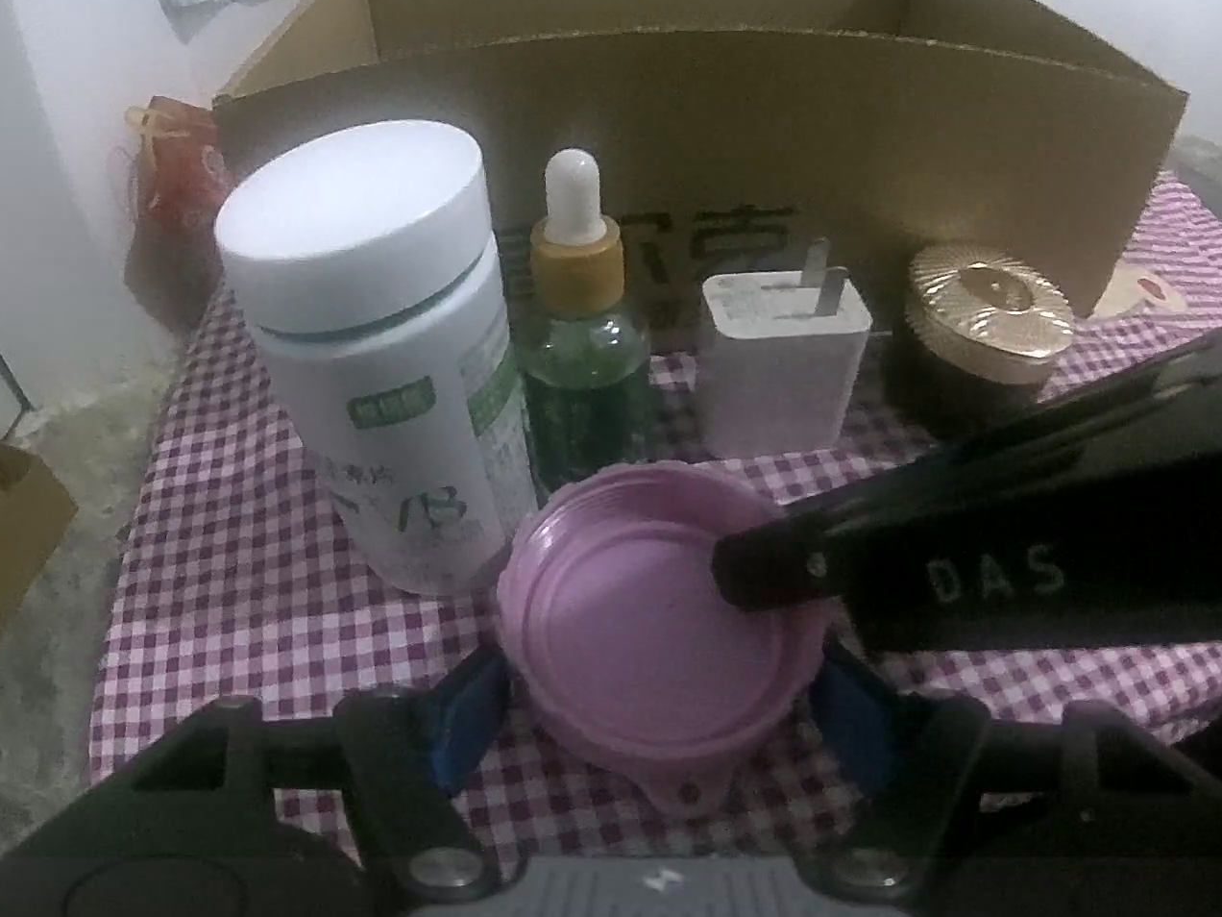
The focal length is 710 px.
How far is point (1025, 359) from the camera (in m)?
0.20
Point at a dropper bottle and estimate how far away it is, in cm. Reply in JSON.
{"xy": [585, 355], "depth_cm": 16.4}
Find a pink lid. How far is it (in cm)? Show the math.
Pixel: (645, 633)
Edge pixels: (571, 752), (744, 485)
Apparent span = √((744 - 571)² + (752 - 485)²) = 318 px
True span ≈ 6.6 cm
Distance from the camera = focal length · true span / apparent span = 710 · 6.6 / 318 = 14.7 cm
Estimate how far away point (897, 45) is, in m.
0.17
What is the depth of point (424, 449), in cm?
13.9
